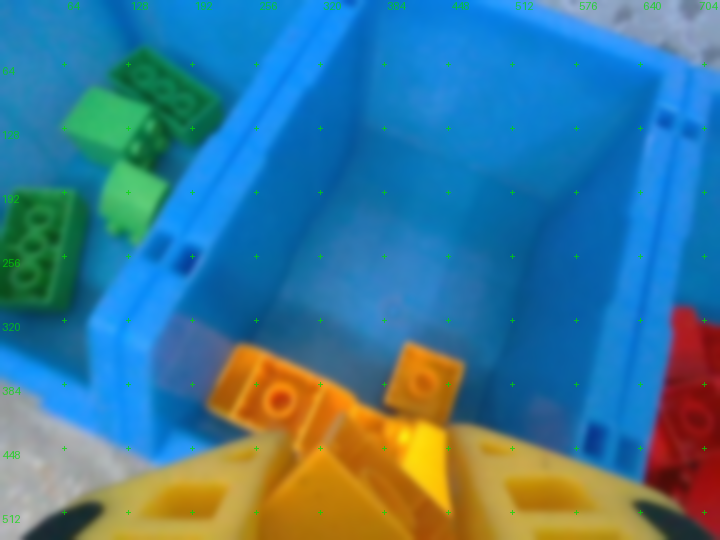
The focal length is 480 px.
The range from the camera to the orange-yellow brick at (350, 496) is 0.07 meters.
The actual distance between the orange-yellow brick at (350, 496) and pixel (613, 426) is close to 0.11 meters.
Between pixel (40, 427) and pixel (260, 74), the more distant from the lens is pixel (40, 427).
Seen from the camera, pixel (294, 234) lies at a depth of 0.25 meters.
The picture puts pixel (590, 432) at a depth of 0.15 meters.
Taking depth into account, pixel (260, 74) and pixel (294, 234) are 0.09 meters apart.
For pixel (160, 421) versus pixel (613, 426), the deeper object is pixel (160, 421).
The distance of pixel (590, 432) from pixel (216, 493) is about 0.12 meters.
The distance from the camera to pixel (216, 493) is 0.07 meters.
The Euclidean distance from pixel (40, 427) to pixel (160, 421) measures 0.11 meters.
